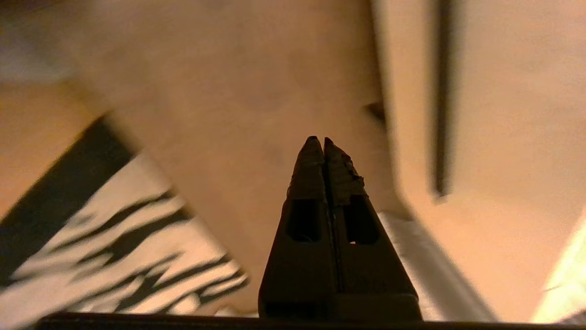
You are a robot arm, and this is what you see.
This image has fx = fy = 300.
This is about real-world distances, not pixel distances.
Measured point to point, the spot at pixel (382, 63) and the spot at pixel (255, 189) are 375 mm apart.
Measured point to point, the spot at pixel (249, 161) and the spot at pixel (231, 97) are 144 mm apart.
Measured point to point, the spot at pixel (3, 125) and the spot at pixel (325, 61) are 530 mm apart.
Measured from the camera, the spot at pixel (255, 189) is 665 mm away.
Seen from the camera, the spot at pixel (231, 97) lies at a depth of 531 mm.
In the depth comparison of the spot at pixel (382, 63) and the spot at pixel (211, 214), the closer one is the spot at pixel (382, 63).
